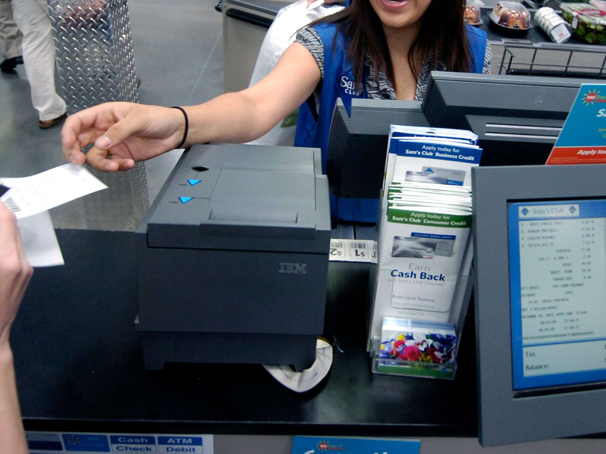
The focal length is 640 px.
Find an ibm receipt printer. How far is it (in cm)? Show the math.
Pixel: (236, 257)
Edge pixels: (201, 361), (272, 146)
Apparent size = √((272 − 201)² + (361 − 146)²) = 226 px
Physical size ≈ 26.6 cm
Distance from the camera = focal length × physical size / apparent size = 640 × 26.6 / 226 = 75.3 cm
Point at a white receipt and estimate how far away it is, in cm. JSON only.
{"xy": [10, 191], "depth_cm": 73.2}
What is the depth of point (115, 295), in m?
0.935
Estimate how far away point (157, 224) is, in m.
0.694
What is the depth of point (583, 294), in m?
0.733
